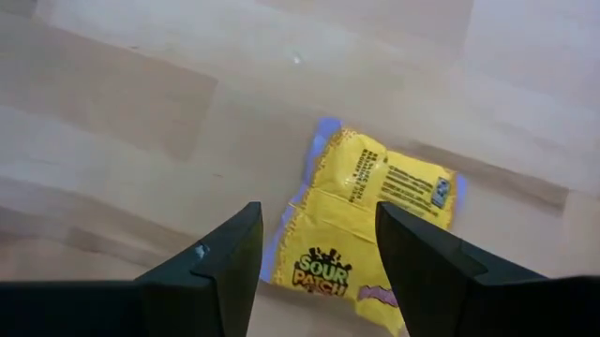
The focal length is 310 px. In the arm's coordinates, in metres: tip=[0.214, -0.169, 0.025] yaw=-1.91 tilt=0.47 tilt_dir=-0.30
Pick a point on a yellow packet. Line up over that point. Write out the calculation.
Yellow packet: at (322, 260)
Going straight down, the gripper lands at: (323, 215)
Gap right in the picture ≈ -0.001 m
Gap up in the picture ≈ -0.019 m
Picture right, in the arm's axes = (cos(yaw), sin(yaw)) = (cos(-1.91), sin(-1.91)) = (-0.333, -0.943)
Picture up, in the arm's axes = (-sin(yaw), cos(yaw)) = (0.943, -0.333)
Move = gap right × picture right + gap up × picture up = -0.001 × (-0.333, -0.943) + (-0.019) × (0.943, -0.333) = (-0.018, 0.007) m
Goal = tip + move = (0.214, -0.169) + (-0.018, 0.007) = (0.196, -0.162) m
Length of the move = √((-0.018)² + 0.007²) = 0.019 m
Lined up already (within 0.02 m)? 0.019 < 0.02, so yes
